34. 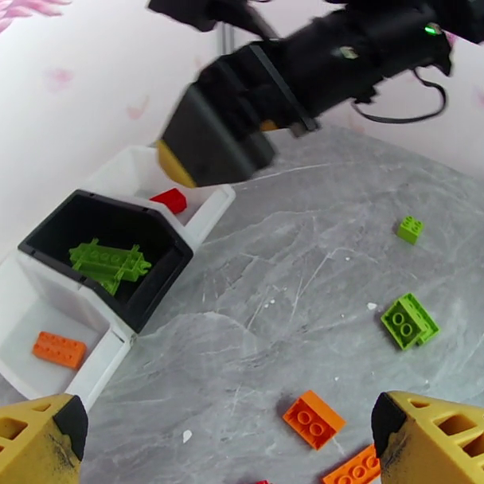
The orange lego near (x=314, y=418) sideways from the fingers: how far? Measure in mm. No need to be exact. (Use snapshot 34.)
right by 71

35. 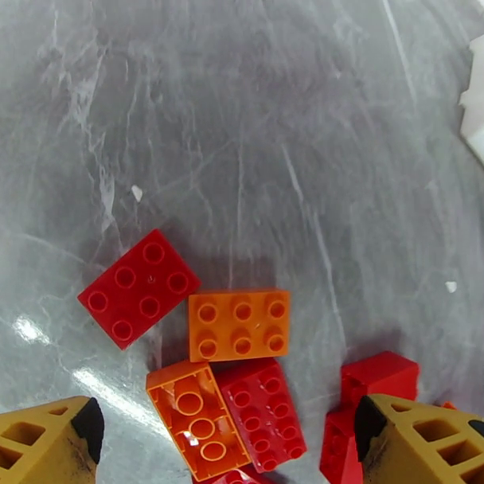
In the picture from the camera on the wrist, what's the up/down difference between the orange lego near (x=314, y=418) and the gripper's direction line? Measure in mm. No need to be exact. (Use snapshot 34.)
down by 163

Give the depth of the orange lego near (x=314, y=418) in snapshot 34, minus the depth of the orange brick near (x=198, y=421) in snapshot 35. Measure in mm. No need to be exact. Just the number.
113

